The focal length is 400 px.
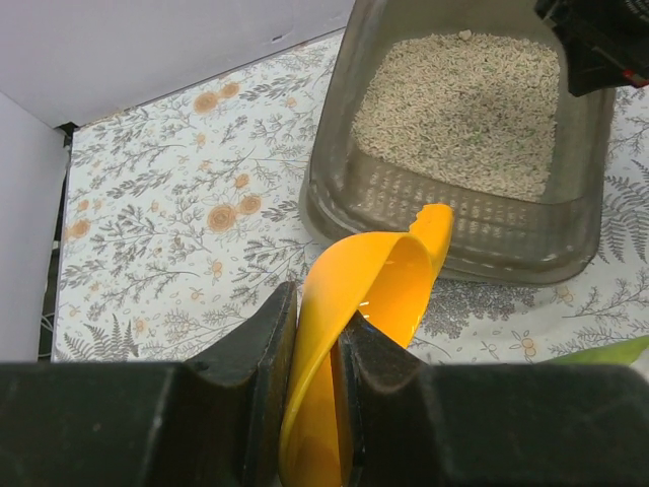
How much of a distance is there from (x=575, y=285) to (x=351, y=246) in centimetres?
32.2

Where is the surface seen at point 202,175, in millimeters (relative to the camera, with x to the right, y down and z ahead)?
(-156, -99, 543)

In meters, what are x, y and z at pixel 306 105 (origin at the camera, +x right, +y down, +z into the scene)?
(-0.013, -0.192, 0.537)

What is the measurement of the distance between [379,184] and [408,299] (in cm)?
25.6

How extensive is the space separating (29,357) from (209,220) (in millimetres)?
321

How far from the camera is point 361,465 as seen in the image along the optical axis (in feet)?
0.216

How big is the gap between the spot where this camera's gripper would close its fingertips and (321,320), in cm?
3.2

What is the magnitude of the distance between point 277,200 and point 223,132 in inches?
5.82

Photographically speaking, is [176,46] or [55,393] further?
[176,46]

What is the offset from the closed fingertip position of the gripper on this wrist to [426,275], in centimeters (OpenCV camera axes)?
(5.3, -0.5, 3.7)

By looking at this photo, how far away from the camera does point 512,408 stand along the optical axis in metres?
0.032

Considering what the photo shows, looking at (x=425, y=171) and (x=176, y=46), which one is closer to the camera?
(x=425, y=171)

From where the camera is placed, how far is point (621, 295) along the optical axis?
0.362 metres

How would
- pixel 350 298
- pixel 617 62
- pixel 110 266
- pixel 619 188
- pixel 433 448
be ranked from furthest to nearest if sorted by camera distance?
pixel 110 266 > pixel 619 188 > pixel 617 62 > pixel 350 298 > pixel 433 448

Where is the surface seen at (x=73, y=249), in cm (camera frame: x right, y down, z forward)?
(-34.2, 0.3, 55.4)

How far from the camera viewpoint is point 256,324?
10.2 cm

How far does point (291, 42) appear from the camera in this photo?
59.6cm

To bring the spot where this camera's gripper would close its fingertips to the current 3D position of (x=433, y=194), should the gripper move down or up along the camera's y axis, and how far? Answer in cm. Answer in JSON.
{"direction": "up", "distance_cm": 7.3}

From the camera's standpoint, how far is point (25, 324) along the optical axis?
0.550 meters

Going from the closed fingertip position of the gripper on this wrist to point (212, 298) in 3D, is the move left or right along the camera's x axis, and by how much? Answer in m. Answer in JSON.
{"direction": "left", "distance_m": 0.121}

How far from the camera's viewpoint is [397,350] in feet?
0.281

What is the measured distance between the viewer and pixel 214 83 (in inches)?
23.75

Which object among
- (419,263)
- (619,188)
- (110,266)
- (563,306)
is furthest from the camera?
(110,266)

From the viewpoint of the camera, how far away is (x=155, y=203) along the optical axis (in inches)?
21.46

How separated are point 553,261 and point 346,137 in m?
0.234

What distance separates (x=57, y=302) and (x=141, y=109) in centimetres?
31.7

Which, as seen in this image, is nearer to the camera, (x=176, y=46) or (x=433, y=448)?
(x=433, y=448)
